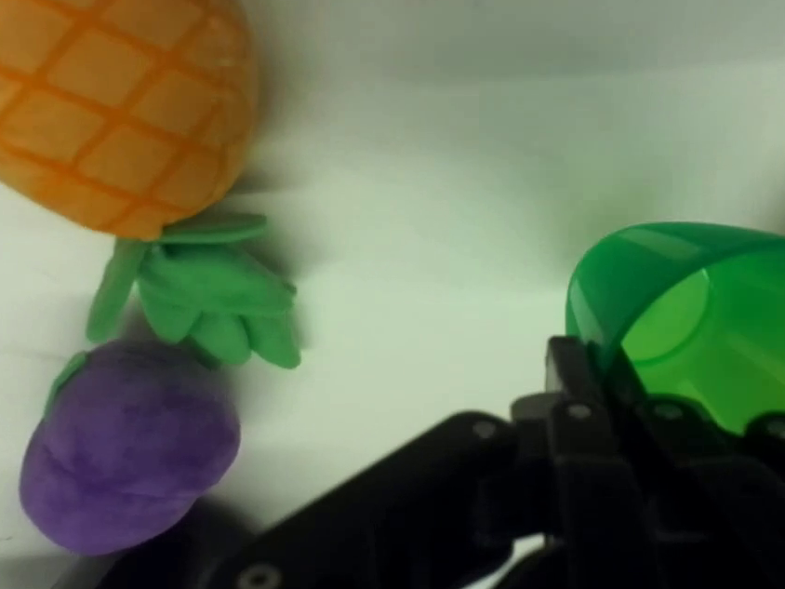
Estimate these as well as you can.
> If this shot were displayed mirrored, like a selfie preview, is the light green cup on the left or right of the plush pineapple?
left
> From the camera's viewpoint, should the purple plush toy be moved left or right to close the sideways gap to the light green cup?
right
> If a loop walks image rows from top to bottom, which of the purple plush toy or the plush pineapple does it hit last?
the purple plush toy
